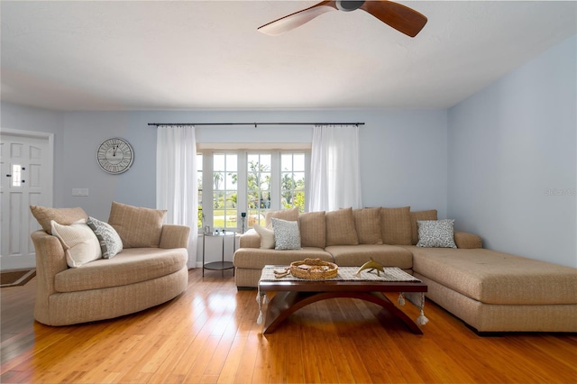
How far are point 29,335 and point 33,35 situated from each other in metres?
2.48

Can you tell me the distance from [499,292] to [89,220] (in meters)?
3.79

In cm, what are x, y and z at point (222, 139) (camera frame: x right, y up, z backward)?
(-105, 84, -468)

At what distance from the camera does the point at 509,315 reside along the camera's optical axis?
231cm

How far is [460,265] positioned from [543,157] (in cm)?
138

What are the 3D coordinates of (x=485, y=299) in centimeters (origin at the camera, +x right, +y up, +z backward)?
(153, -84, -230)

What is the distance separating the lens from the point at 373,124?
4668 millimetres

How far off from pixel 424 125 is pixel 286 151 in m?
2.22

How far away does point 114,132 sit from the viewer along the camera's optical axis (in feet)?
15.3

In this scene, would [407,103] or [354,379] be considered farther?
[407,103]

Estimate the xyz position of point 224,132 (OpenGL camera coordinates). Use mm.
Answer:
(-1024, 953, -4695)

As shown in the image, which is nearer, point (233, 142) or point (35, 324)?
point (35, 324)

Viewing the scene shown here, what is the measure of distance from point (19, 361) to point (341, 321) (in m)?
2.33

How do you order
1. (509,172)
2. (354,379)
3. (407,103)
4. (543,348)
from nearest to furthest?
(354,379), (543,348), (509,172), (407,103)

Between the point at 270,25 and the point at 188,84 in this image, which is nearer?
the point at 270,25

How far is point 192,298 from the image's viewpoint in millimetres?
3209

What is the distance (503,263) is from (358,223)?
174cm

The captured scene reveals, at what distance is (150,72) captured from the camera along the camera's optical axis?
3.26 m

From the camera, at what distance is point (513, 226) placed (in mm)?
3250

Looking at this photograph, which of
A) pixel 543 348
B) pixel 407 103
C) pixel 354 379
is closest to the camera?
pixel 354 379

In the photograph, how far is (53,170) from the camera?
460 centimetres

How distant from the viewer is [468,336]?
2.33 metres

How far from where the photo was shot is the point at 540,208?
291 cm
